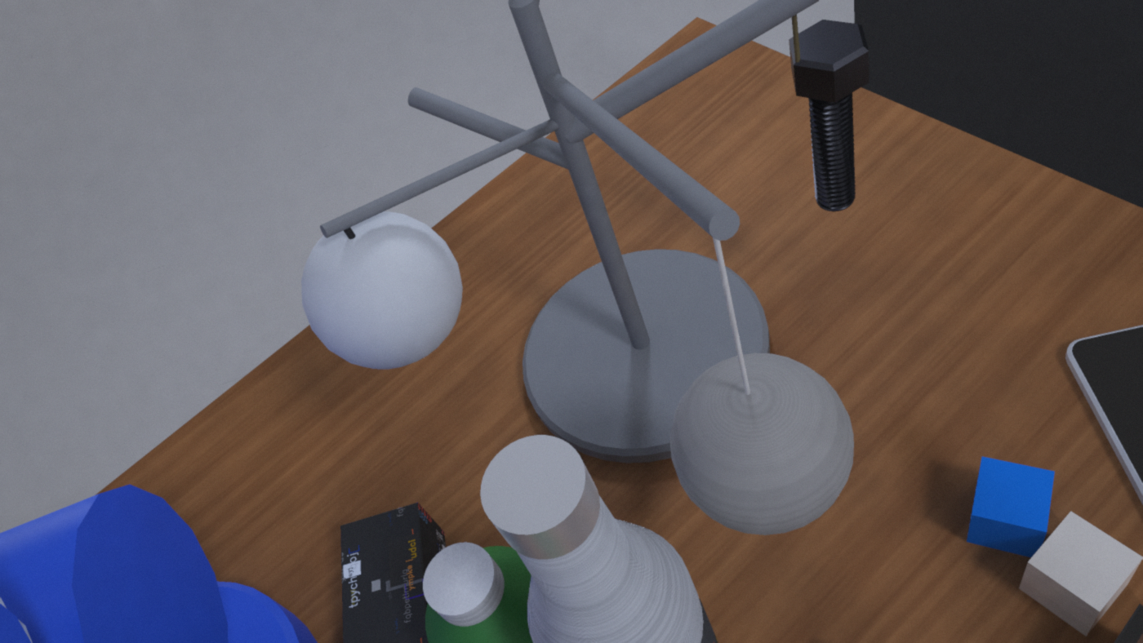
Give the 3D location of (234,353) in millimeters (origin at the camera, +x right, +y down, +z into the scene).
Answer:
(-563, 54, 1530)

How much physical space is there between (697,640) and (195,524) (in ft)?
1.199

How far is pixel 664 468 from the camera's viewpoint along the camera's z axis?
1.648 ft

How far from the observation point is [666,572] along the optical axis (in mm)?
305

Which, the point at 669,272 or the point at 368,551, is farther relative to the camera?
the point at 669,272

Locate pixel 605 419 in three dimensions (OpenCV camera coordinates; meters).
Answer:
(0.019, 0.055, 0.514)

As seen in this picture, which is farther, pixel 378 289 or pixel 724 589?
pixel 724 589

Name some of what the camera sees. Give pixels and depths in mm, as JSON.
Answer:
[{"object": "bottle", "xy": [477, 596], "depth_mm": 357}]

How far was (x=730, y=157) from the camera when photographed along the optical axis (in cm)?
63.1

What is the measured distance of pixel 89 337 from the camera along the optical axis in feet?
5.417

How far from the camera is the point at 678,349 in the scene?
0.529 meters

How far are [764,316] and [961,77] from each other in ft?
1.489

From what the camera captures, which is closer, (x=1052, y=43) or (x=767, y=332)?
(x=767, y=332)

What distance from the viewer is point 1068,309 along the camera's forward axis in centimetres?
49.6

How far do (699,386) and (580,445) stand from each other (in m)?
0.190

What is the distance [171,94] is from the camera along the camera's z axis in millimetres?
2079

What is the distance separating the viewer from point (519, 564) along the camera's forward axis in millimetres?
390

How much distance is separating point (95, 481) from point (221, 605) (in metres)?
1.180
